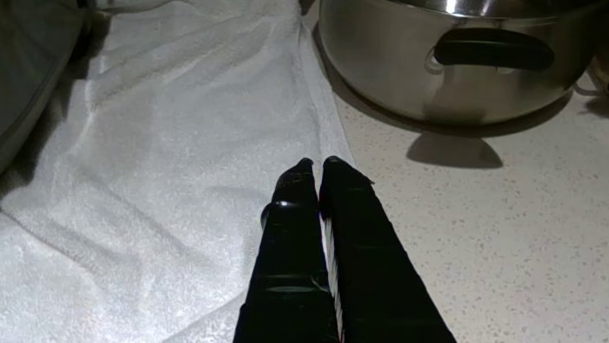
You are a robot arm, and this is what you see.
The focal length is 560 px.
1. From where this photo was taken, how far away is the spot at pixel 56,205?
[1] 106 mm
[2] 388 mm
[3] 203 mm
2
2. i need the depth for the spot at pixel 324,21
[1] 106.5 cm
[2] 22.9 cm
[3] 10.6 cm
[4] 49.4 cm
4
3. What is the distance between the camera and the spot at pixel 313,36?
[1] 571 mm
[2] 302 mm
1
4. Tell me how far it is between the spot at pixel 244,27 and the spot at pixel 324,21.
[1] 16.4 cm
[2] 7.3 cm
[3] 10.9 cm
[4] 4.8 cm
3
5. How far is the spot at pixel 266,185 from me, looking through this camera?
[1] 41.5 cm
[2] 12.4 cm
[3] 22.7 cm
1
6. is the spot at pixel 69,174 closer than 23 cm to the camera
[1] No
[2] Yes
1
